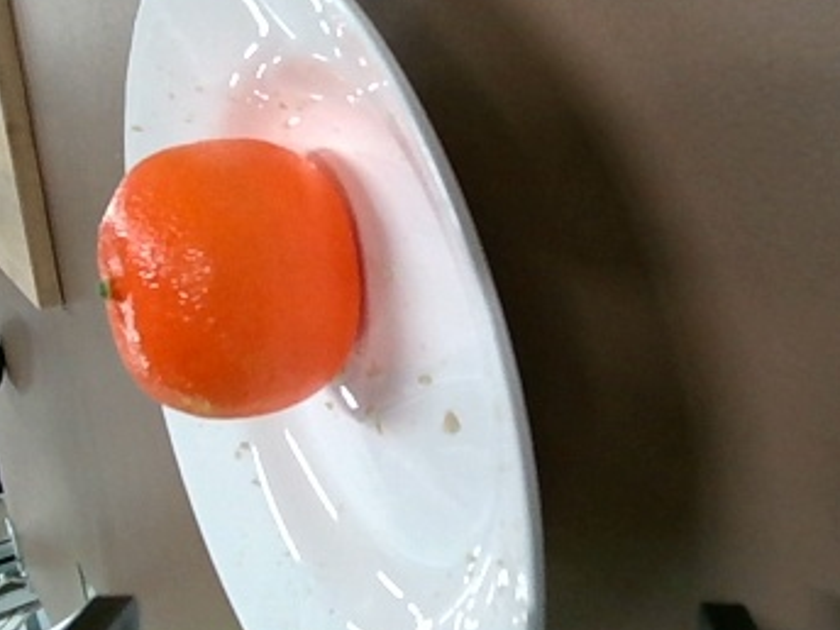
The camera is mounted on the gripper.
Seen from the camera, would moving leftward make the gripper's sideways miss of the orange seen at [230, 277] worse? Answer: No
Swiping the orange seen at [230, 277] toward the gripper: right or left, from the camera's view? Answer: Right
